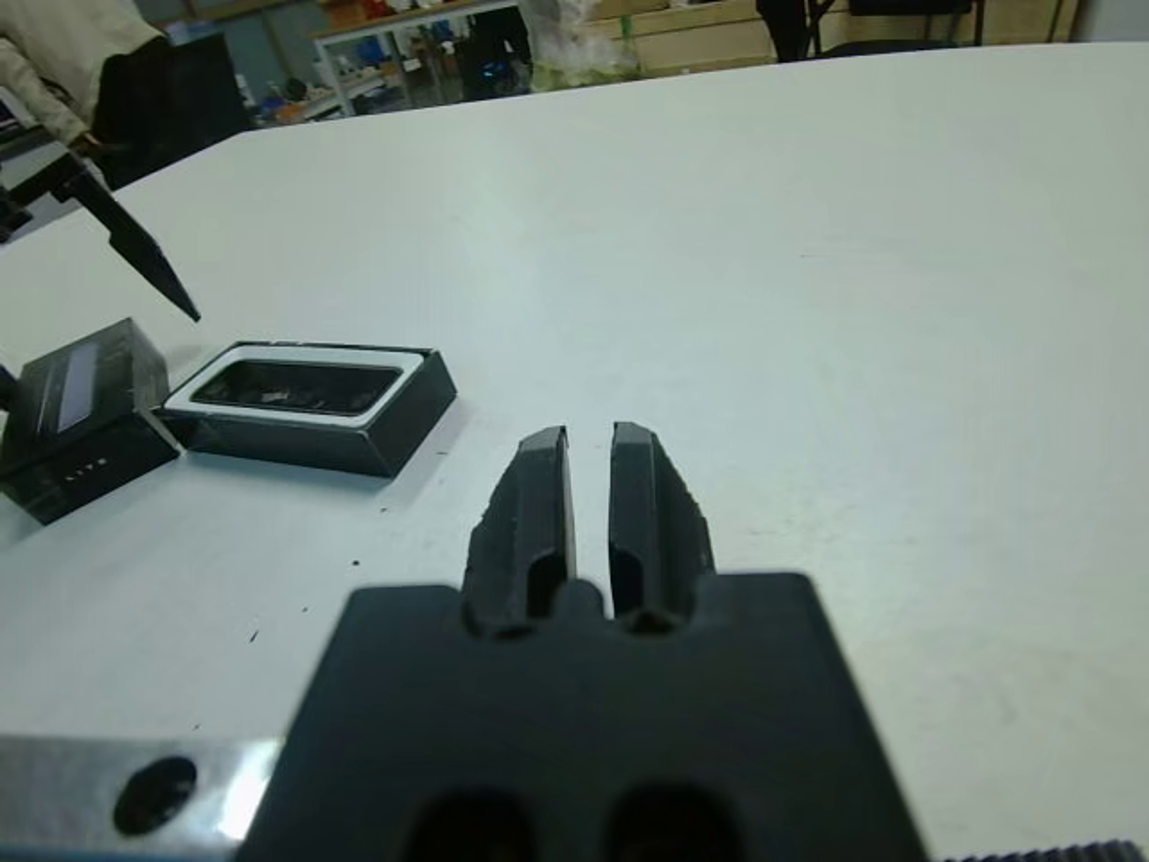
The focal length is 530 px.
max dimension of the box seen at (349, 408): 0.108 m.
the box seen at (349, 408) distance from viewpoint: 0.183 m.
